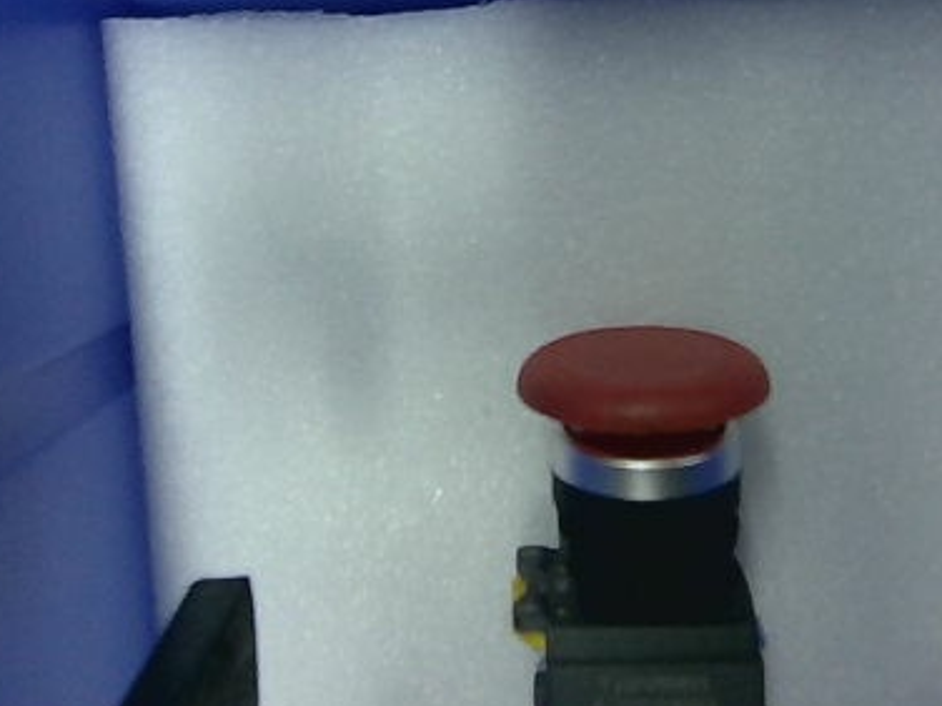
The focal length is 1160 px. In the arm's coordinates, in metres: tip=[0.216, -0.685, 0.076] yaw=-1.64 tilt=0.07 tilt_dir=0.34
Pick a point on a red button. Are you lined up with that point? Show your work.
Red button: at (620, 381)
Where the gripper would land: (616, 565)
Offset right in the image ≈ 0.001 m
Offset up in the image ≈ 0.028 m
Image right, in the arm's axes = (cos(yaw), sin(yaw)) = (cos(-1.64), sin(-1.64)) = (-0.069, -0.998)
Image up, in the arm's axes = (-sin(yaw), cos(yaw)) = (0.998, -0.069)
Move = offset right × image right + offset up × image up = 0.001 × (-0.069, -0.998) + 0.028 × (0.998, -0.069) = (0.028, -0.003) m
New position = tip + move = (0.216, -0.685) + (0.028, -0.003) = (0.244, -0.688) m
Distance to move = √(0.028² + (-0.003)²) = 0.028 m
Lined up (within 0.02 m)? 0.028 ≥ 0.02, so no
